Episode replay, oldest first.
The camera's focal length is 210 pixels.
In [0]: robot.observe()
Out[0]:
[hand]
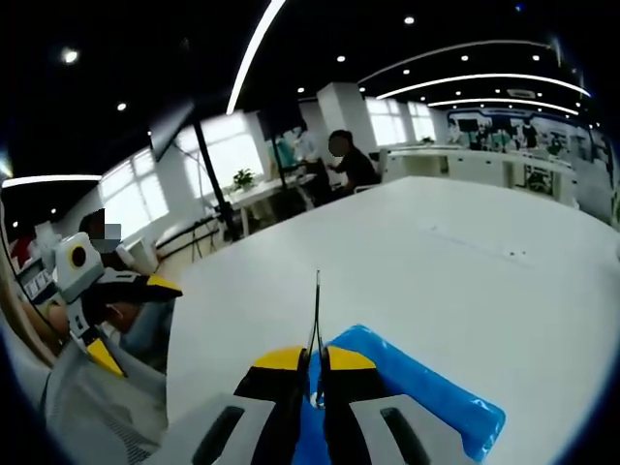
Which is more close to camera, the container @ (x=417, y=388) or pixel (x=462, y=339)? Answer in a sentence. The container @ (x=417, y=388) is nearer.
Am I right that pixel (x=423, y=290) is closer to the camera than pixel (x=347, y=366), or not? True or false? false
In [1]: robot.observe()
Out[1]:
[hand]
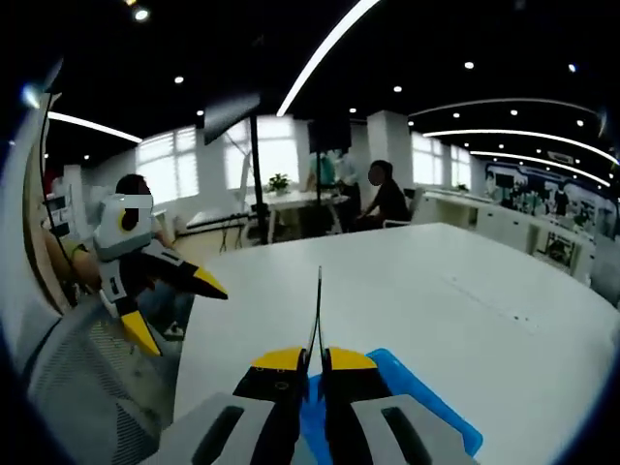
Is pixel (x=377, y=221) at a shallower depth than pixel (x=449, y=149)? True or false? true
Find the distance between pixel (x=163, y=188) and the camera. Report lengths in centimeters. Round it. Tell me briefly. 335 centimeters from the camera.
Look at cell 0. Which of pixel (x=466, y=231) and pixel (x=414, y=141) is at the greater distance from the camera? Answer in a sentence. My answer is pixel (x=414, y=141).
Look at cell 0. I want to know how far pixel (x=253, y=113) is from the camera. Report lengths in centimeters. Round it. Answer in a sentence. The depth is 357 centimeters.
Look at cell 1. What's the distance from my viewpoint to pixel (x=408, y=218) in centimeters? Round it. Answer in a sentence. It's roughly 194 centimeters from the lens.
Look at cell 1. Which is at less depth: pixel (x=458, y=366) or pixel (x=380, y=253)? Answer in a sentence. The nearer one is pixel (x=458, y=366).
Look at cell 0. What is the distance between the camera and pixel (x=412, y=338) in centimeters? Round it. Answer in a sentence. Pixel (x=412, y=338) sits about 20 centimeters away.
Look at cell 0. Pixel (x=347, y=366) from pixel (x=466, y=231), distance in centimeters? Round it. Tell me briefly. Looks like 44 centimeters.
